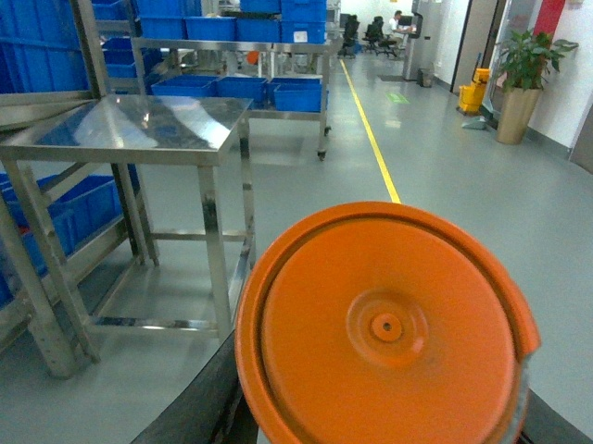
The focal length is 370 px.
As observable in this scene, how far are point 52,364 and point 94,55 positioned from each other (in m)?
1.041

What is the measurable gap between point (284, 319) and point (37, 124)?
1229mm

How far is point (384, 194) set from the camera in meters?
2.567

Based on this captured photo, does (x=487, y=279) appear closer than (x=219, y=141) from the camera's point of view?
Yes

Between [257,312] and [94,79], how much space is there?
1542mm

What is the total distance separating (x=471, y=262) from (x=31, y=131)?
1.179 m

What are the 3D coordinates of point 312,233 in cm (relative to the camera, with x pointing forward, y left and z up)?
(6.8, -0.2, 0.0)

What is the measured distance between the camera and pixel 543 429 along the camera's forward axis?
6.7cm

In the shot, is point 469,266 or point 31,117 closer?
point 469,266

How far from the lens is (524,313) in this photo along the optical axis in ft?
0.214

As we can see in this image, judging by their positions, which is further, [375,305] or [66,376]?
[66,376]

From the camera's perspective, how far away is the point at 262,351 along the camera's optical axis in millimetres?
65

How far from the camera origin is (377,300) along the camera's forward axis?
67 mm

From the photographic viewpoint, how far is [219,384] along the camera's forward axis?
2.70 inches

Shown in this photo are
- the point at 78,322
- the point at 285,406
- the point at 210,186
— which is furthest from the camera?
the point at 78,322

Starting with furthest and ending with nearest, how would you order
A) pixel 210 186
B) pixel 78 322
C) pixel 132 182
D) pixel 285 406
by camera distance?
pixel 132 182 → pixel 78 322 → pixel 210 186 → pixel 285 406

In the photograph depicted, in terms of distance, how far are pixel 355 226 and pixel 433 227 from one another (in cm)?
1.4

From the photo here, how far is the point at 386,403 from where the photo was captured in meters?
0.064

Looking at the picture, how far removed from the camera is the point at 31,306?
104.1 cm

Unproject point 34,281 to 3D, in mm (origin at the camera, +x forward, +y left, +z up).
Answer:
(1027, 745, -140)

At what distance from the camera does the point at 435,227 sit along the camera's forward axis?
0.067 m

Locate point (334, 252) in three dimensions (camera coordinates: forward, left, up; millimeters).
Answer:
(67, -5, -4)
